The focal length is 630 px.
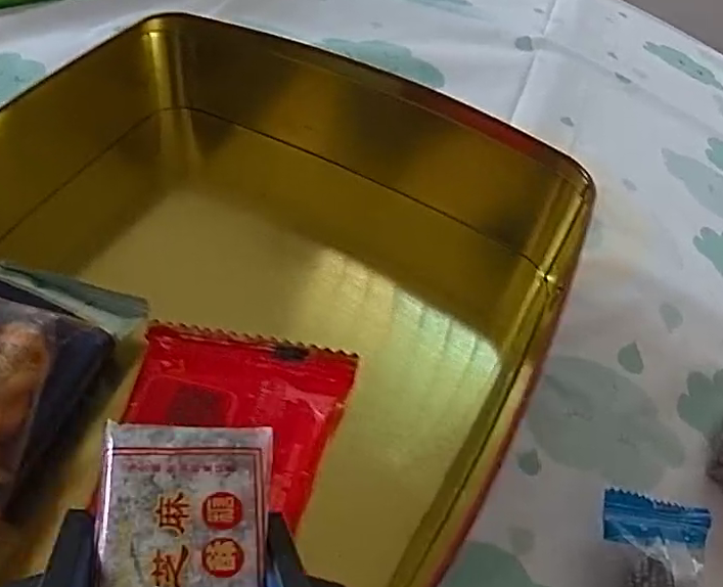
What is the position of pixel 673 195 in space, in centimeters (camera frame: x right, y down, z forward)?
(15.9, -5.0, 28.5)

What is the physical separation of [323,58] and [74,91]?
8.8 centimetres

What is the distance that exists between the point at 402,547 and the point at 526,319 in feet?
0.30

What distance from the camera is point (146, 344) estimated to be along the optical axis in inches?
6.83

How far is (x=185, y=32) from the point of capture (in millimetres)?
223

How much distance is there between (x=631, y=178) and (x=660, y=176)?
0.074 feet

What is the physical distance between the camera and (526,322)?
0.21 metres

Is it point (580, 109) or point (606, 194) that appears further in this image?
point (580, 109)

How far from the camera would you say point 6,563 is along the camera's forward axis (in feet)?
0.42

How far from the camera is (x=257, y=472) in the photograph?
0.357ft

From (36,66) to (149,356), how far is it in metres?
0.20

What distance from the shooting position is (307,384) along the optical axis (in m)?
0.17

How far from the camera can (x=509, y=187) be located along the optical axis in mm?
214

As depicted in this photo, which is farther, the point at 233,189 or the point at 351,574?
the point at 233,189

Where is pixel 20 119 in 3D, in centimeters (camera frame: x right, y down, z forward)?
(-10.8, -6.1, 17.9)

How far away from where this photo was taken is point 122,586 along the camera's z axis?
0.09 m

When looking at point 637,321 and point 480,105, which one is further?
point 480,105

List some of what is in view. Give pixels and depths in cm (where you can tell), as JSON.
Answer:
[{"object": "red foil packet", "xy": [249, 394], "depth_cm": 16.4}, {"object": "grey speckled sesame-snack packet", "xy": [180, 554], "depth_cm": 9.6}, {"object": "gold rectangular metal tin", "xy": [548, 303]}]
